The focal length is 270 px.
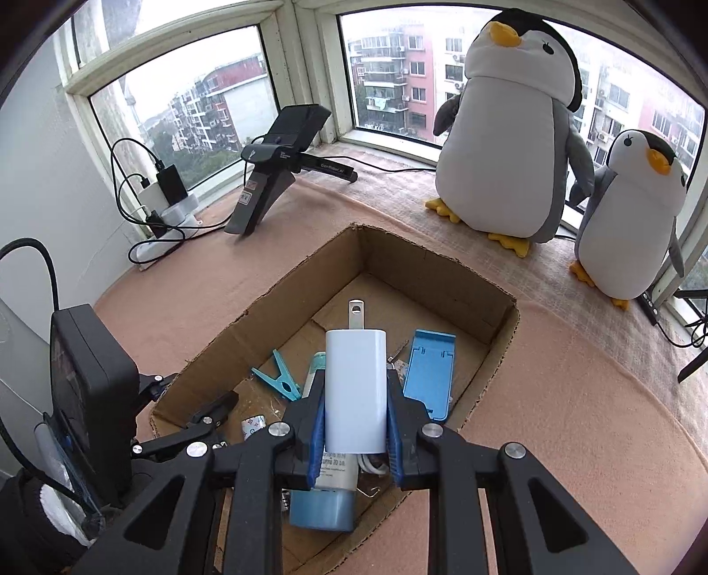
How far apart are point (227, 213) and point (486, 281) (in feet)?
1.339

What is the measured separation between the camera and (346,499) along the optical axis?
0.145 meters

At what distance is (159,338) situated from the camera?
0.920ft

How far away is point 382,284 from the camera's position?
273 millimetres

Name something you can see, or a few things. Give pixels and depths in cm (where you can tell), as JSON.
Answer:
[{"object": "cardboard box", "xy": [502, 330]}, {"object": "white charger", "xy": [355, 389], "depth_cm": 9.7}]

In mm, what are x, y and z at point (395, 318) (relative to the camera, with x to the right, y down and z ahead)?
(39, 8, 248)

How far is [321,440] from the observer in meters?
0.085

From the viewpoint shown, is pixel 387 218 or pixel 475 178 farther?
pixel 387 218

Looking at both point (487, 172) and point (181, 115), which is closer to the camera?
point (487, 172)

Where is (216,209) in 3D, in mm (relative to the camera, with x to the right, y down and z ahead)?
(-245, -179, 428)

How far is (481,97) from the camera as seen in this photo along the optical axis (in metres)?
0.176

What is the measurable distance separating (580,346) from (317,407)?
26.4 cm

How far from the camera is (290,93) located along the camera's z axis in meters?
0.403

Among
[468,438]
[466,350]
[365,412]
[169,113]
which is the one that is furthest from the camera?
[169,113]

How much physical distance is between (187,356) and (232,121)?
1.525ft

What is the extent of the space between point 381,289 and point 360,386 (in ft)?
0.588

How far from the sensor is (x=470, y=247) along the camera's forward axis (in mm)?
294

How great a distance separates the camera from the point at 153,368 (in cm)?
25.7
